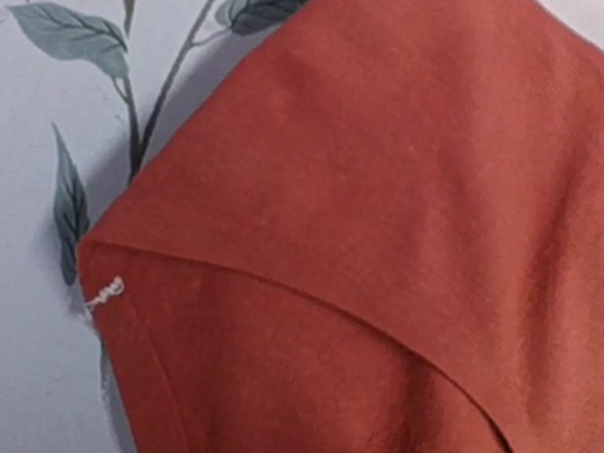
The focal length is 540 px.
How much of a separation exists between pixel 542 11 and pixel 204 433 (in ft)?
0.397

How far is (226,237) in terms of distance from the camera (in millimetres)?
95

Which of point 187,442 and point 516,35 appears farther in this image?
point 516,35

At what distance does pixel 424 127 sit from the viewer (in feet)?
0.343

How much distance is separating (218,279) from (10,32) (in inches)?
2.55

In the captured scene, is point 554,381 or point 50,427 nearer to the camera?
point 50,427

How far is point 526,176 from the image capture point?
0.111 m

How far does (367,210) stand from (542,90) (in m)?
0.053

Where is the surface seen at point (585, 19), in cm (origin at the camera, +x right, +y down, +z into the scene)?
(7.3, -5.3, 11.8)

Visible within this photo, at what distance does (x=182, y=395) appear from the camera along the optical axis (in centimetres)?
9.3

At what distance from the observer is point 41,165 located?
91 mm

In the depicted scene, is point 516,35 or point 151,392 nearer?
point 151,392

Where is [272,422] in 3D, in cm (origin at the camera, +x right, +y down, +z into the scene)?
(-0.5, 3.7, 9.6)

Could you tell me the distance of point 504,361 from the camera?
0.352ft

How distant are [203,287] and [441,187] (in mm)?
51

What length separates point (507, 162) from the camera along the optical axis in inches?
4.34

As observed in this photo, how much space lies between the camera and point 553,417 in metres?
0.110

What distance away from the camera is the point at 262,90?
0.097 meters

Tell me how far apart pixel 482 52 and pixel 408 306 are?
0.191 ft

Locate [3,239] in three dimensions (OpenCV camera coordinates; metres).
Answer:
(-0.055, 0.002, 0.089)

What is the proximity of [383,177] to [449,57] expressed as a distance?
32mm
